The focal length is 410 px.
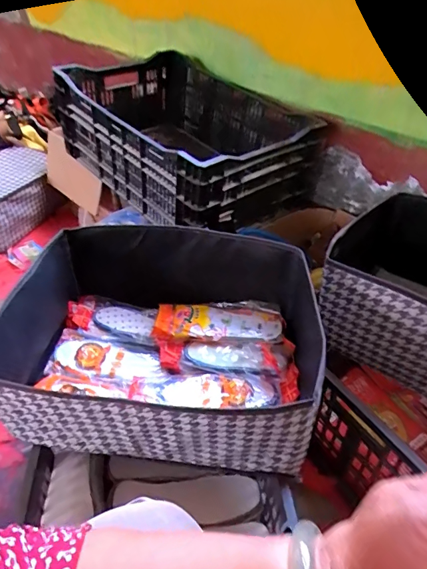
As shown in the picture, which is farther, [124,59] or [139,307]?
[124,59]

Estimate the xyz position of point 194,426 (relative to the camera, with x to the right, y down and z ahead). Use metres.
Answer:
(-0.021, 0.156, 0.454)

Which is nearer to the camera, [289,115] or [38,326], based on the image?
[38,326]

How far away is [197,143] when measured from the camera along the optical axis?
4.283ft

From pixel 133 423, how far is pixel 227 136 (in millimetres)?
951

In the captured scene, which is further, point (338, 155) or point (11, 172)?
point (11, 172)

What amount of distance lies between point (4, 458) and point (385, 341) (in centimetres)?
77.7

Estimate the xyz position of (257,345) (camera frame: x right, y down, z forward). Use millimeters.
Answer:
(71, 100, 676)

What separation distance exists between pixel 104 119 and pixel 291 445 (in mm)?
861

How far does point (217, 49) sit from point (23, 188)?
30.56 inches

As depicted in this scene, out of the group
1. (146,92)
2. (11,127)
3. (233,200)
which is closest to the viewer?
(233,200)

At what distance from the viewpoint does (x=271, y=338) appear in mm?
686

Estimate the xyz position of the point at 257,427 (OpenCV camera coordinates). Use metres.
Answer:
(0.047, 0.154, 0.447)

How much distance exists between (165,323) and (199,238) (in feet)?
0.519

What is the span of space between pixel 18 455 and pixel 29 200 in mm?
885

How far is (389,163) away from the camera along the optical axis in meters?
0.958

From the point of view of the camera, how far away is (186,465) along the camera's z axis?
570 millimetres

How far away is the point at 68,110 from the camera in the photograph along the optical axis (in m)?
1.090

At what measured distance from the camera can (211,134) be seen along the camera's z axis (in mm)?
1281

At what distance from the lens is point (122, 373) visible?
67.4 cm

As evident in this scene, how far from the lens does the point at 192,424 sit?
449mm

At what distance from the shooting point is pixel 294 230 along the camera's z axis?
109.1 centimetres

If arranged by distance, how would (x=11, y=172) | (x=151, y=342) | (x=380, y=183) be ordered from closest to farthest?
(x=151, y=342)
(x=380, y=183)
(x=11, y=172)
